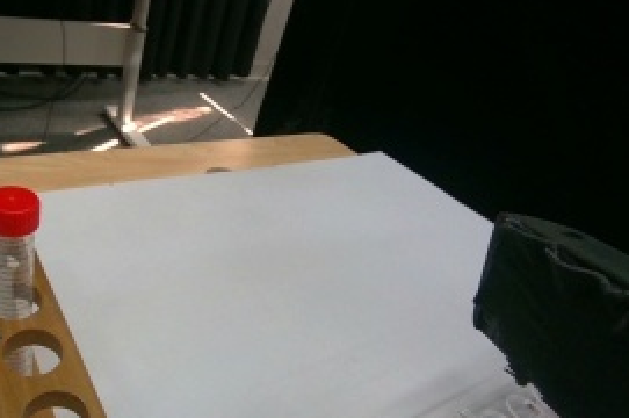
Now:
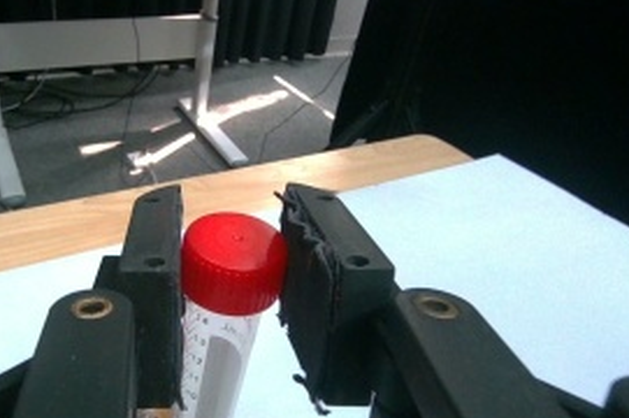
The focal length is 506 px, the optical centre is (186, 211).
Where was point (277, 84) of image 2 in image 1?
[202, 100]
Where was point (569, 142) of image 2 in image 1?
[450, 162]
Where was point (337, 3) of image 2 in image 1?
[262, 30]
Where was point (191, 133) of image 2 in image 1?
[115, 139]
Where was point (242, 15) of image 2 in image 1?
[172, 31]
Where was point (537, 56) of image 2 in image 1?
[426, 85]
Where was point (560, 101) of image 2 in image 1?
[443, 124]
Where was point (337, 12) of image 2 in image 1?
[262, 39]
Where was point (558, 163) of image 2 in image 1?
[441, 180]
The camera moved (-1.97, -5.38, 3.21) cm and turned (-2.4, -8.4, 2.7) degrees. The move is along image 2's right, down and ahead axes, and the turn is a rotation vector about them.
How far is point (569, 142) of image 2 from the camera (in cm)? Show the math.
Same point in image 1: (450, 162)
Lens distortion: small
Without the rotation = (450, 162) rotated by (2.4, 8.4, -2.7) degrees = (551, 119)
Disparity in y = 119 - 142 = -23 px
Pixels from centre = 119 - 211 = -92 px
Depth = (focal length * move down - pixels from centre * move ahead) / disparity = (506 * (-5.38) - (-92) * 3.21) / (-23) = (-2722.28 - (-295.32)) / (-23) = -2426.96 / (-23) = 105.5 cm
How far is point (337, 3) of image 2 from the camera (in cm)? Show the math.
Same point in image 1: (262, 30)
Lens distortion: small
Without the rotation = (262, 30) rotated by (2.4, 8.4, -2.7) degrees = (332, -6)
Disparity in y = -6 - 3 = -9 px, too small to triangulate
Depth ≈ 253.3 cm
